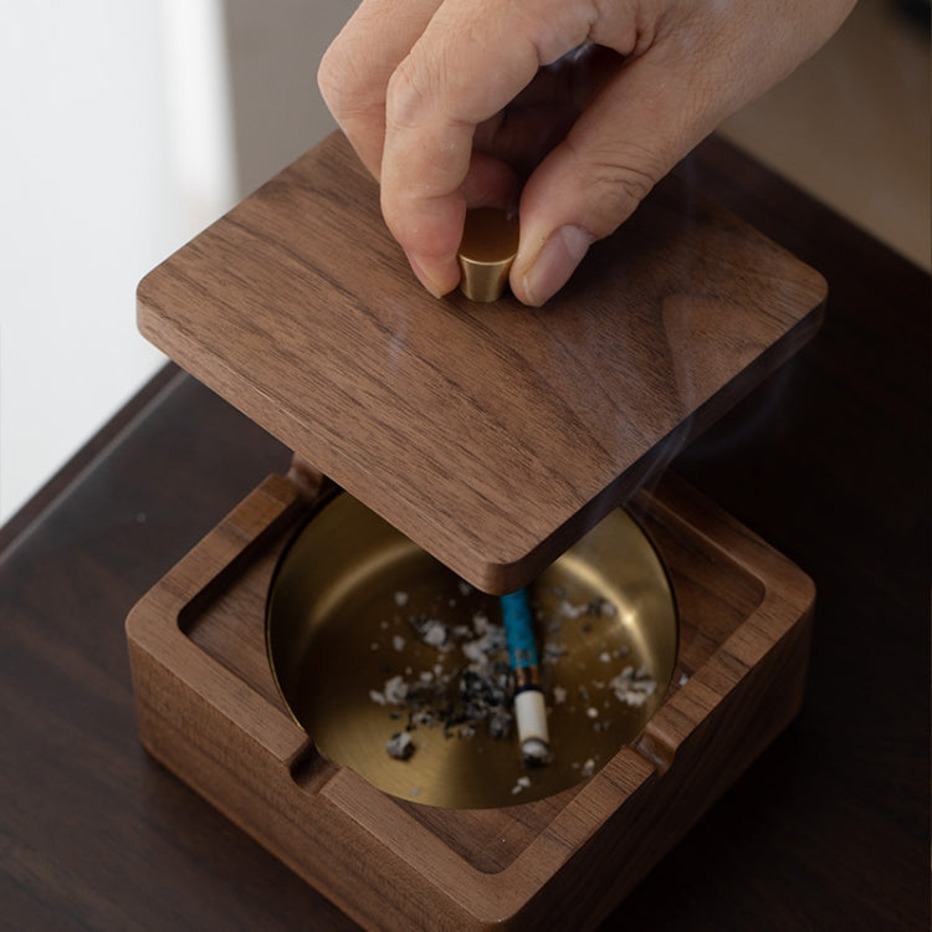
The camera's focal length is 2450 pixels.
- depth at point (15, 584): 588 millimetres.
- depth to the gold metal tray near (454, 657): 574 millimetres.
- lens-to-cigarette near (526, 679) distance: 559 millimetres.
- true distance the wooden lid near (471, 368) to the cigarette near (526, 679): 86 millimetres.
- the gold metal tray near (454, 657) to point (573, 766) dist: 40 millimetres.
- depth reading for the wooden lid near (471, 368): 510 millimetres.
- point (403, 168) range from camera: 497 millimetres.
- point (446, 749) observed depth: 558 millimetres.
